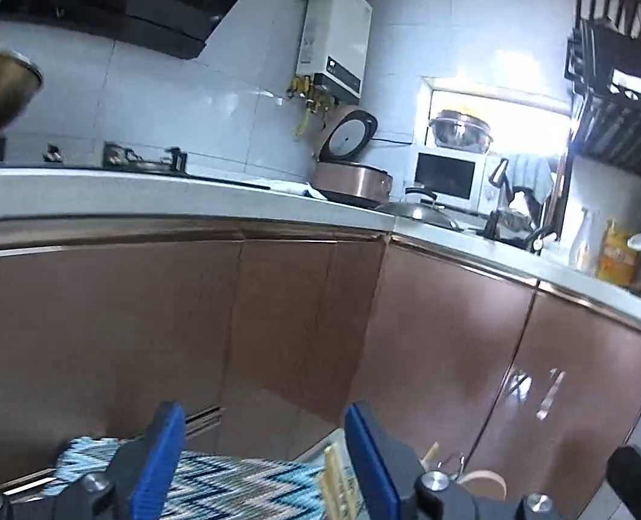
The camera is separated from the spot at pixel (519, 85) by 134.5 cm.
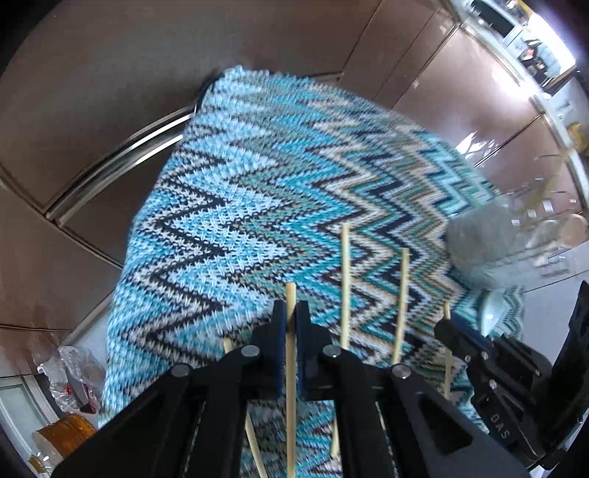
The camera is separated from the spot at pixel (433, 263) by 20.0 cm.
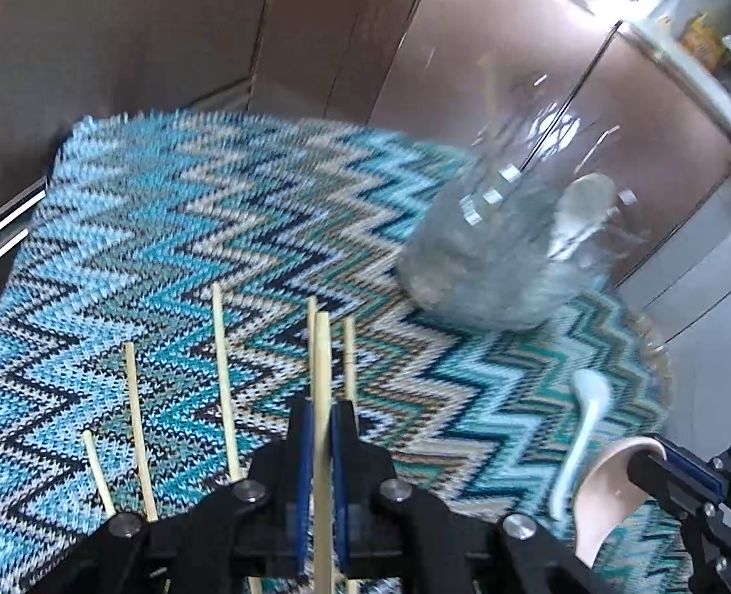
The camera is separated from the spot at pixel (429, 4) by 80.9 cm.
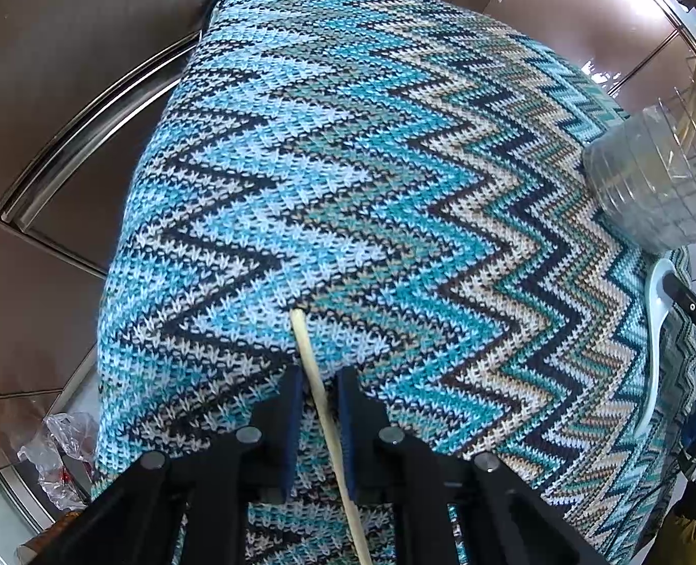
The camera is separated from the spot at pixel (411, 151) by 15.3 cm.
